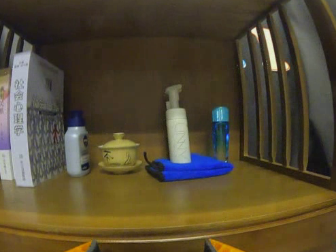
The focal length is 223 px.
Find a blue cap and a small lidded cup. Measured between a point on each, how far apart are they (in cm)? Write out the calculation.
Blue cap: pixel (76, 118), depth ≈ 44.9 cm
Small lidded cup: pixel (119, 155), depth ≈ 43.0 cm
Difference across the image ≈ 12.9 cm
Depth difference = 44.9 - 43.0 = 1.9 cm
Straight-line distance = sqrt(difference across the image^2 + depth difference^2) = sqrt(12.9^2 + 1.9^2) = 13.0 cm
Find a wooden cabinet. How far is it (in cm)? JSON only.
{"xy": [145, 99], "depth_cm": 55.8}
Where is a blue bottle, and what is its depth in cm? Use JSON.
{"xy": [220, 131], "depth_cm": 49.4}
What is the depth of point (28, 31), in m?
0.420
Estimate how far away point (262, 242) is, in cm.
16.7
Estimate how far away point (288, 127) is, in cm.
34.8
